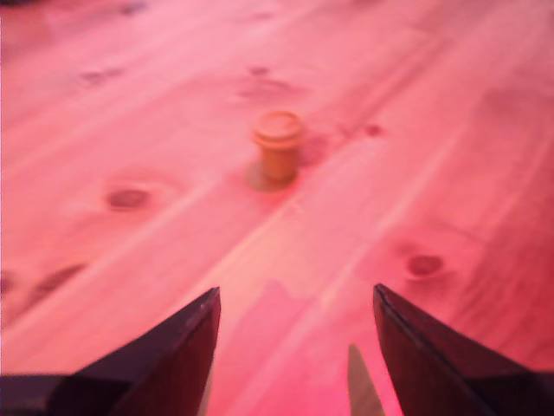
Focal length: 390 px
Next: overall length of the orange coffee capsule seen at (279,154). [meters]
0.037 m
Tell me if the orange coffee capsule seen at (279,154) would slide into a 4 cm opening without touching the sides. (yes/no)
yes
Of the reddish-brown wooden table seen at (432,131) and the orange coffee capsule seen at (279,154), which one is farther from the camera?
the reddish-brown wooden table
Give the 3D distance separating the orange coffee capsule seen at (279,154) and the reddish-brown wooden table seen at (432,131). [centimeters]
10.5 cm
